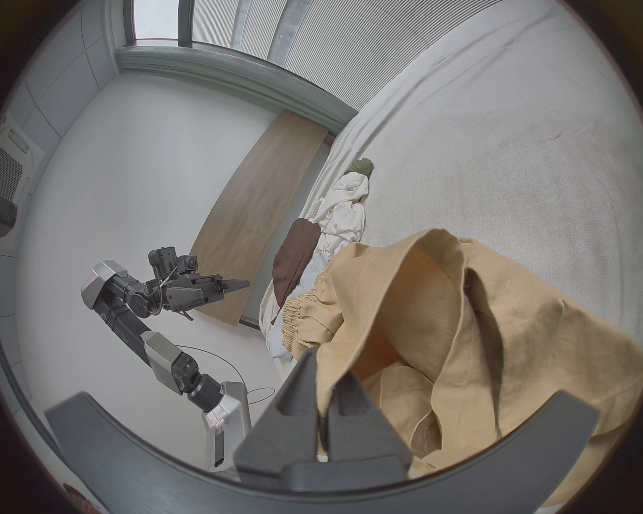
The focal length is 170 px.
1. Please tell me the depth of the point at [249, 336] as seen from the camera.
The point at [249, 336] sits about 95.5 centimeters away.
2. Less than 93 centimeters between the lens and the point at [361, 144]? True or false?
true
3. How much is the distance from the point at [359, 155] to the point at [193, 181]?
Somewhere around 97.4 centimeters.
